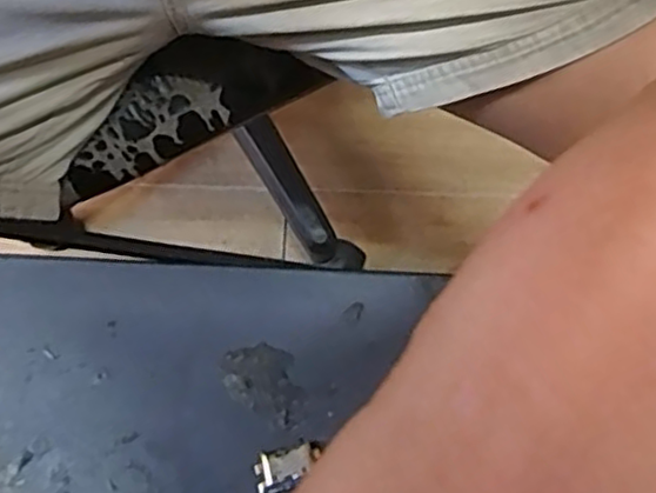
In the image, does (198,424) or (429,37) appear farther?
(429,37)

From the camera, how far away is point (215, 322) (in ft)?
0.467

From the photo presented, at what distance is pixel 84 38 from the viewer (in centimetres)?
43.7

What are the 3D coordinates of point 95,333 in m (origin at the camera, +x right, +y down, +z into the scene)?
(-0.042, 0.016, 0.143)

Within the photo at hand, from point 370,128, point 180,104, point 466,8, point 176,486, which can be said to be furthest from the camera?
point 370,128

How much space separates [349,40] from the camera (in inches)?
17.47

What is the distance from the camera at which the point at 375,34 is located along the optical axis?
434 millimetres

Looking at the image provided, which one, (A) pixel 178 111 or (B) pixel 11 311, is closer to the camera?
(B) pixel 11 311

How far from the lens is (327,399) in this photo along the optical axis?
0.137 meters

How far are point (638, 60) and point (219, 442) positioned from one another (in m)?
0.365

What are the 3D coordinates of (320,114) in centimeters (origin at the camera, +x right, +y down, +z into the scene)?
(-1.0, -18.3, 104.8)

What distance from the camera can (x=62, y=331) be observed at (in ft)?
0.468

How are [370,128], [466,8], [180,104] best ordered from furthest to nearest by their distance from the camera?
[370,128] > [180,104] > [466,8]

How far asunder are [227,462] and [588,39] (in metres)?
0.349

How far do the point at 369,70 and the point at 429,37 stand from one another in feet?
0.189

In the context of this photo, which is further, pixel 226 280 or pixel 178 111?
pixel 178 111

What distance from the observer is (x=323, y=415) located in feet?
0.446

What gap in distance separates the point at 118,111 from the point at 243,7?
13.9 centimetres

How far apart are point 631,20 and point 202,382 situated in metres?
0.351

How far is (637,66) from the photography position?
0.411 meters

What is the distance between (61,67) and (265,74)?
0.145 metres

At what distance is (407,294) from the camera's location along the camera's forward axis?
5.53 inches

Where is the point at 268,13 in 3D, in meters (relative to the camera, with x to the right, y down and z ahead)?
(-0.034, -0.134, 0.435)
